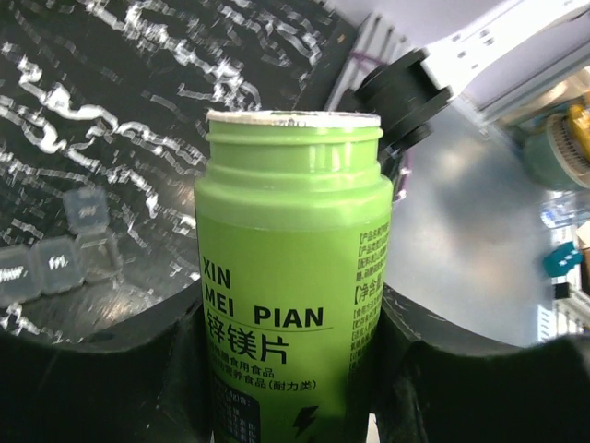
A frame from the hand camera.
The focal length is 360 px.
Give the depth of pixel 79,87 relative to the camera. Use mm.
Its depth is about 345 millimetres.
Give the depth of pixel 221,281 relative to the camera. Use mm.
Its depth is about 77 millimetres.
Give the depth of pixel 274,148 relative to the camera. Use mm.
Its depth is about 66 millimetres.
Give the depth of pixel 357,166 relative to the camera. Use mm.
Its depth is about 72 millimetres.
Give the depth of pixel 555,151 relative to the camera. Use mm.
Its depth is about 632 millimetres.
Give the depth of pixel 76,26 relative to the camera. Use mm.
Its depth is about 363 millimetres.
190 millimetres: is pixel 68,41 farther than that from the camera? True or false?
true
I'm wondering how far pixel 274,148 is from pixel 555,151. Use mm.
That's roughly 741 millimetres.
